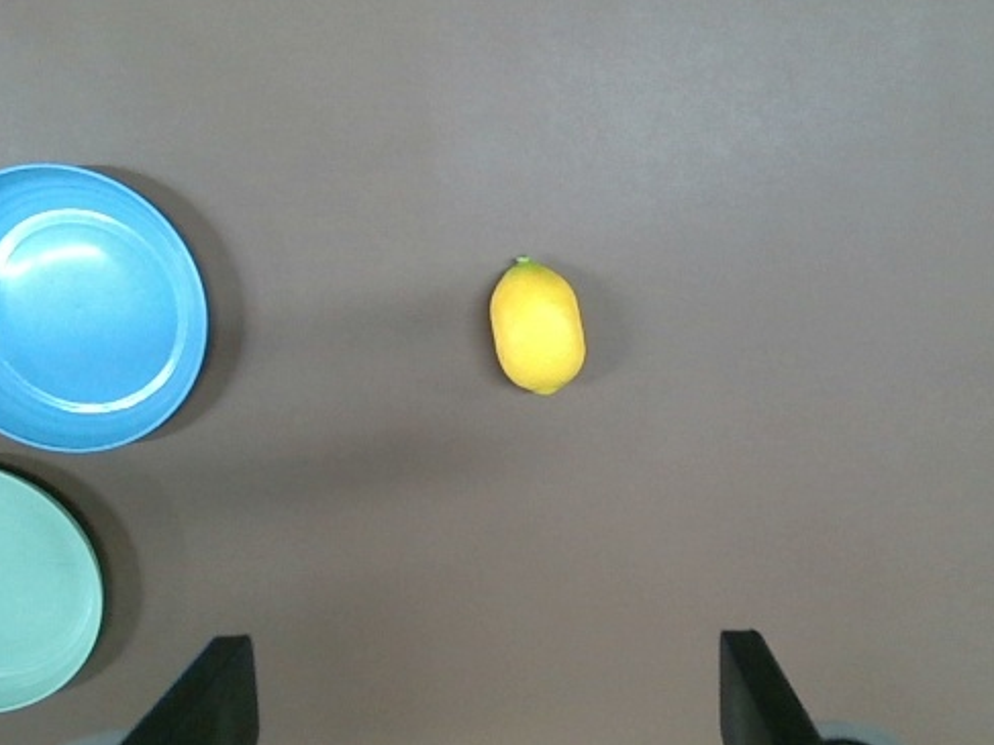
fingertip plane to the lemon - 34.4 cm
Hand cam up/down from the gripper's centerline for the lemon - up
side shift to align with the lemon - 1.3 cm right
